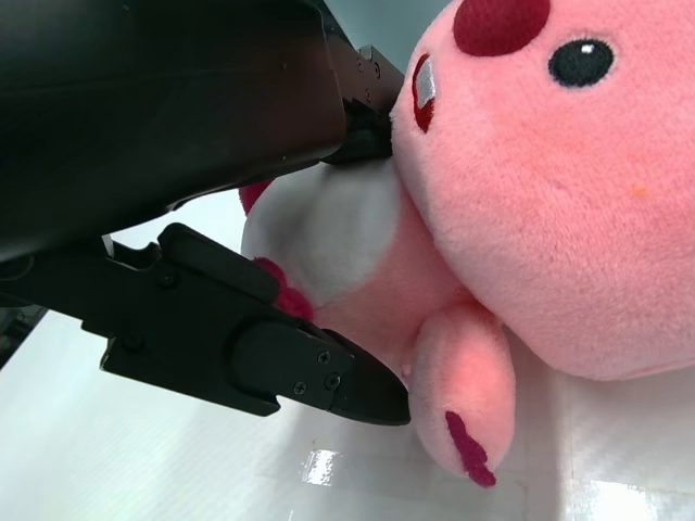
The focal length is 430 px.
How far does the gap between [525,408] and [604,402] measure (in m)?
0.022

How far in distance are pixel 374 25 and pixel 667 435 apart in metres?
0.237

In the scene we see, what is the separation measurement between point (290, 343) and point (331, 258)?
0.090 ft

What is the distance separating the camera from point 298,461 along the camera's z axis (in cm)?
15.9

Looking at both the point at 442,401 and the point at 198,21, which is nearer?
the point at 198,21

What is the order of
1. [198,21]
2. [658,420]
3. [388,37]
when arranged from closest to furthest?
[198,21], [658,420], [388,37]

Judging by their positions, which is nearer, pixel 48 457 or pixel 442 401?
pixel 442 401

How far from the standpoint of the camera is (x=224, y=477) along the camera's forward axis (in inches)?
6.80

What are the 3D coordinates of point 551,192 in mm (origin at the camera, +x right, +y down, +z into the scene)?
(37, -13, 81)

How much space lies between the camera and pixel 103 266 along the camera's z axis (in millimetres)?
73

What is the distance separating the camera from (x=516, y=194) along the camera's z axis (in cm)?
8.3

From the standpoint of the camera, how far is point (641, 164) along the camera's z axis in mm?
74

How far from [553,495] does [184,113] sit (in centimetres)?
12.5

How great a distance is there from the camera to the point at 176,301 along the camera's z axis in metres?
0.080

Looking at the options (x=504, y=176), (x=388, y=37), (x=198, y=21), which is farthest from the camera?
(x=388, y=37)

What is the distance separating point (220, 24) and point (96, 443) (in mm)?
247

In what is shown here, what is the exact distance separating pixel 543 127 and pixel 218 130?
0.195 ft

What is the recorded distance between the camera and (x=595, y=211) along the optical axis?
0.255 ft

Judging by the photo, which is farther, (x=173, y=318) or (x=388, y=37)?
(x=388, y=37)

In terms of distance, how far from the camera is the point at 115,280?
0.074m

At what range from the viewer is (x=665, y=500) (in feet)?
0.331

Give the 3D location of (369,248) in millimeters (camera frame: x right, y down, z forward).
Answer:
(4, -3, 109)

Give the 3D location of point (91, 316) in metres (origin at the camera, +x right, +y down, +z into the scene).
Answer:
(-0.045, 0.010, 0.073)
